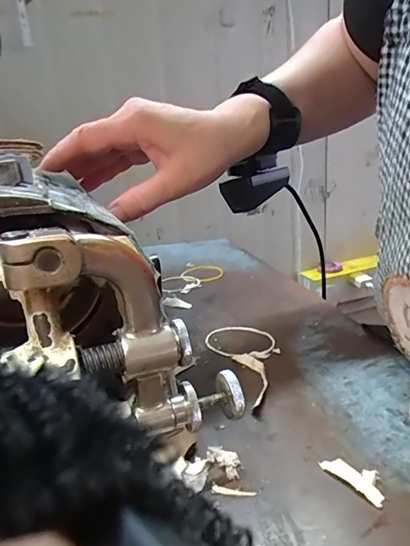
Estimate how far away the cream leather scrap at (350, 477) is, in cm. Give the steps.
Opposite edges: (318, 462), (382, 506)
Physical span ~ 3.7 cm
Span in the image = sqrt((382 - 318)**2 + (506 - 462)**2) = 78 px
Focal length ~ 420 px
Depth = focal length * physical span / span in the image = 420 * 3.7 / 78 = 19.9 cm
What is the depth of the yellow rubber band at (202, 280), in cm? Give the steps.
Opposite edges: (181, 274), (223, 273)
Physical span ~ 5.3 cm
Span in the image = sqrt((223 - 181)**2 + (274 - 273)**2) = 42 px
Depth = focal length * physical span / span in the image = 420 * 5.3 / 42 = 53.0 cm
